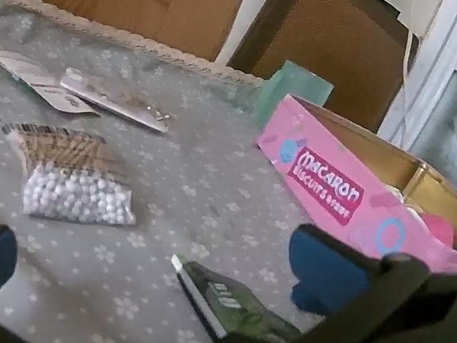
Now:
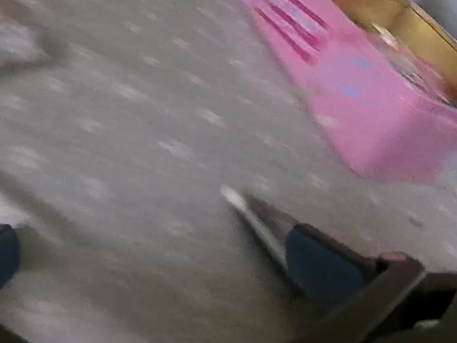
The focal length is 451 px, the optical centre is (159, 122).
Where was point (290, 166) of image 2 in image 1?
hidden
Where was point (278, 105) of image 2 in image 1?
hidden
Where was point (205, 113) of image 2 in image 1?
[264, 273]
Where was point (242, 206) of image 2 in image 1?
out of view
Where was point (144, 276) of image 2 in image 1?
out of view
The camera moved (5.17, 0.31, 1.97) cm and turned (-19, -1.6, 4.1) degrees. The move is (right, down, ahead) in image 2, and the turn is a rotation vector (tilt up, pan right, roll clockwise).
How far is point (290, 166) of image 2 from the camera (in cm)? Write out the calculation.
Same point in image 1: hidden, so can't triangulate
Estimated depth ≈ 25.9 cm
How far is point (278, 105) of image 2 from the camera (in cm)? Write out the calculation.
Same point in image 1: hidden, so can't triangulate
Estimated depth ≈ 30.7 cm
